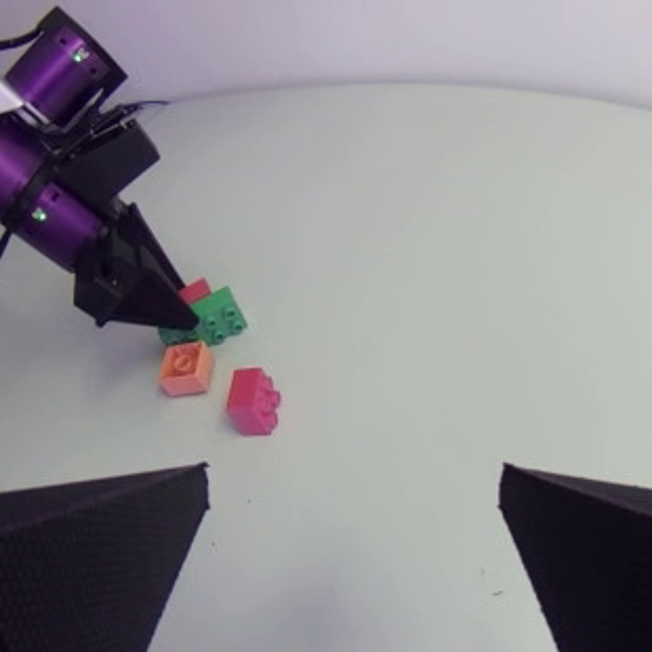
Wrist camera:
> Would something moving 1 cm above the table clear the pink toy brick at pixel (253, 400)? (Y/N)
N
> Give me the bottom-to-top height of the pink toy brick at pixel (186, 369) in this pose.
Roughly 2.0 cm
